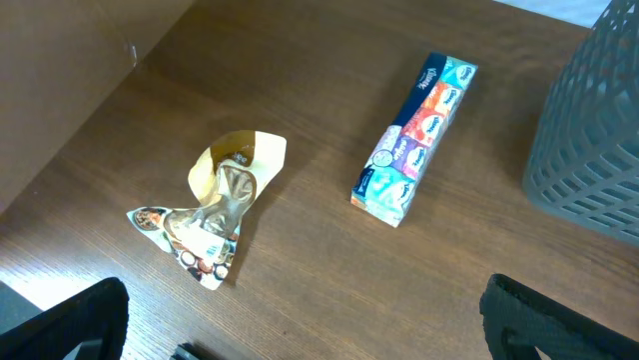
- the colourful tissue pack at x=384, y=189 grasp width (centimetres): 7
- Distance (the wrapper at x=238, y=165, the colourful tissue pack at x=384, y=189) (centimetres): 20
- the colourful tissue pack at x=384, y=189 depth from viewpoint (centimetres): 40
